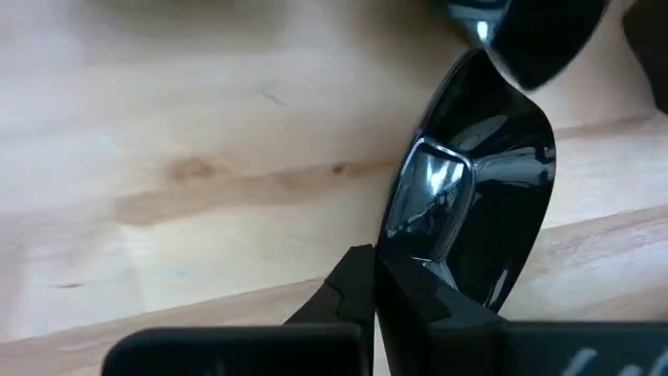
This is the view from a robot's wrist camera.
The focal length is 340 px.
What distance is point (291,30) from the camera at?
The range from the camera to point (291,30) is 129 mm.
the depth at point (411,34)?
Relative to the camera, point (411,34) sits at a depth of 137 mm.
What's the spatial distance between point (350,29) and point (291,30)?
The estimated distance from point (291,30) to point (350,29) is 23 mm.
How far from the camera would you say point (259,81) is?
In camera coordinates, point (259,81) has a depth of 130 mm.
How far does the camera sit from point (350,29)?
Point (350,29) is at a depth of 133 mm.
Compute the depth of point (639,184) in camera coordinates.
The estimated depth of point (639,184) from the camera is 173 mm.
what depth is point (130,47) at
Point (130,47) is at a depth of 121 mm.
